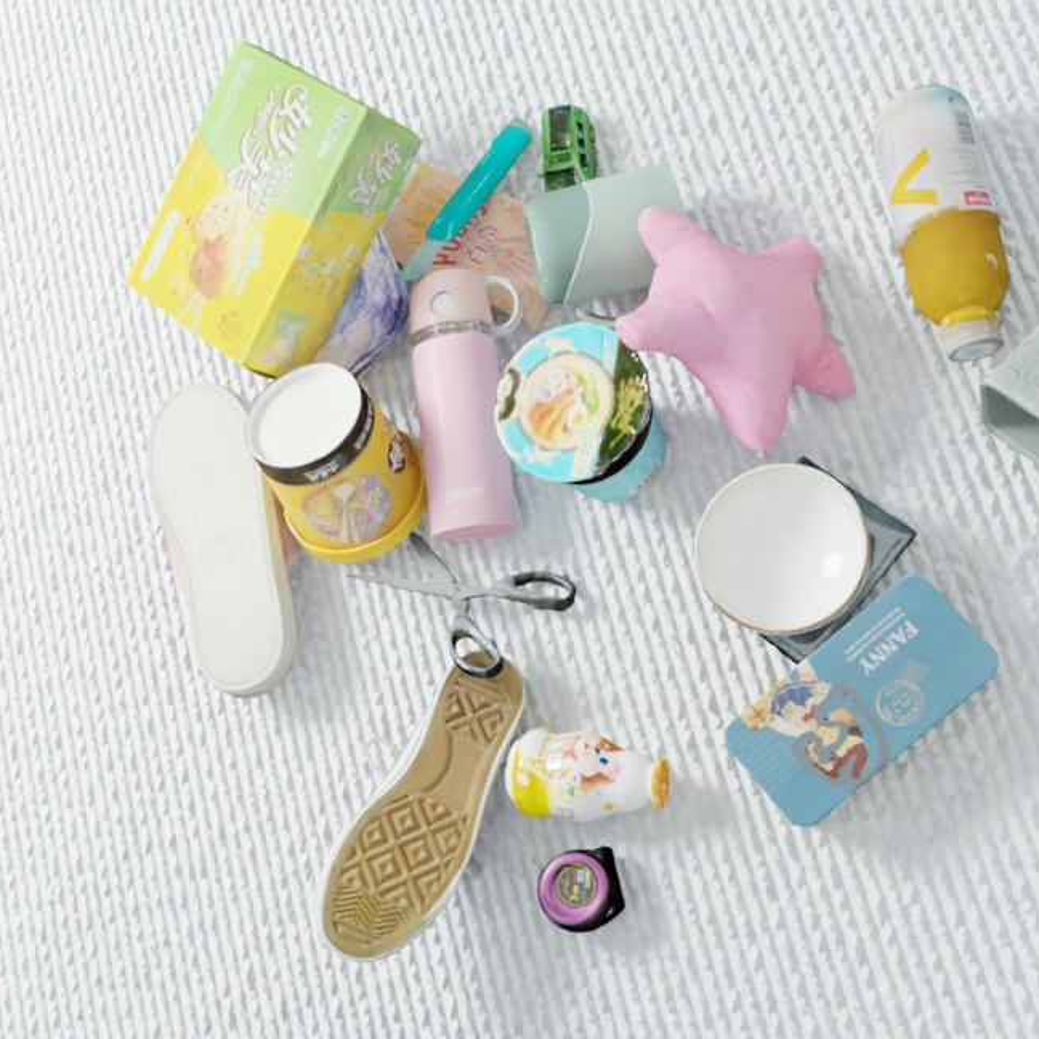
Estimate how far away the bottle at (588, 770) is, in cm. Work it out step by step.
Edges: (504, 771), (671, 782)
True size across the line of sight ≈ 11.6 cm
Size in the image = √((671 − 504)² + (782 − 771)²) = 167 px
Focal length ≈ 1470 px
Distance = focal length × true size ÷ size in the image = 1470 × 11.6 ÷ 167 = 102.1 cm
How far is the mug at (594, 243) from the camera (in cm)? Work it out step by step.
Edges: (529, 249), (682, 210)
True size across the line of sight ≈ 11.5 cm
Size in the image = √((682 − 529)² + (249 − 210)²) = 158 px
Distance = focal length × true size ÷ size in the image = 1470 × 11.5 ÷ 158 = 107.0 cm
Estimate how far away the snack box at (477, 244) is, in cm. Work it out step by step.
Edges: (386, 218), (552, 308)
True size across the line of sight ≈ 14.9 cm
Size in the image = √((552 − 386)² + (308 − 218)²) = 189 px
Distance = focal length × true size ÷ size in the image = 1470 × 14.9 ÷ 189 = 115.9 cm
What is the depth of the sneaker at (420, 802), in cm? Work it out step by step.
Edges: (518, 670), (339, 953)
True size across the line of sight ≈ 23.8 cm
Size in the image = √((518 − 339)² + (953 − 670)²) = 335 px
Distance = focal length × true size ÷ size in the image = 1470 × 23.8 ÷ 335 = 104.4 cm
